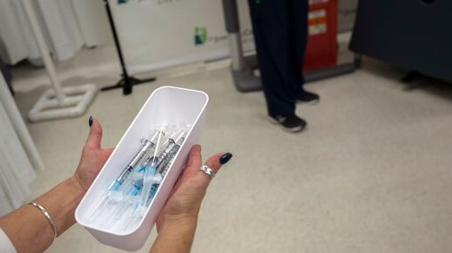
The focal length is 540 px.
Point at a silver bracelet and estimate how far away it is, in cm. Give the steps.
Pixel: (47, 218)
Edge pixels: (32, 201), (57, 235)
Span in pixels = √((57 − 32)² + (235 − 201)²) = 42 px
True span ≈ 5.8 cm
Distance from the camera = focal length × true span ÷ span in pixels = 540 × 5.8 ÷ 42 = 74.6 cm
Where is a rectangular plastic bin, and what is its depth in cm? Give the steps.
Pixel: (129, 145)
Edge pixels: (100, 240), (186, 90)
Span in pixels = √((186 − 100)² + (240 − 90)²) = 173 px
True span ≈ 24.3 cm
Distance from the camera = focal length × true span ÷ span in pixels = 540 × 24.3 ÷ 173 = 75.8 cm
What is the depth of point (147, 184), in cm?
72.2
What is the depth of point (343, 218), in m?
1.123
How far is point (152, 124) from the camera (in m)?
0.804
